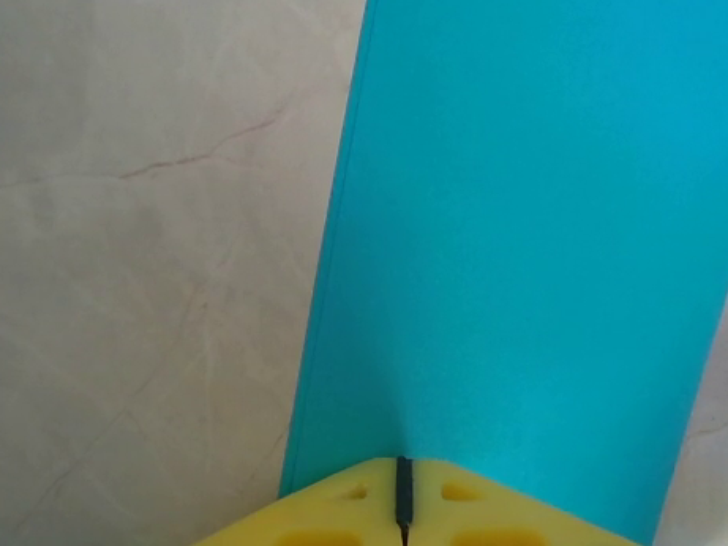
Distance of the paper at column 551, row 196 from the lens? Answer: Around 96 millimetres.
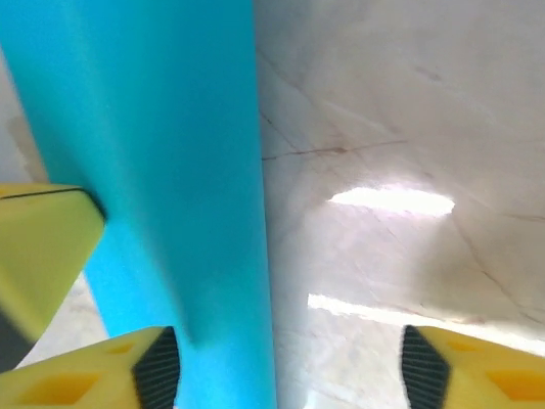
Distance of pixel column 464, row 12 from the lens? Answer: Around 64 millimetres.
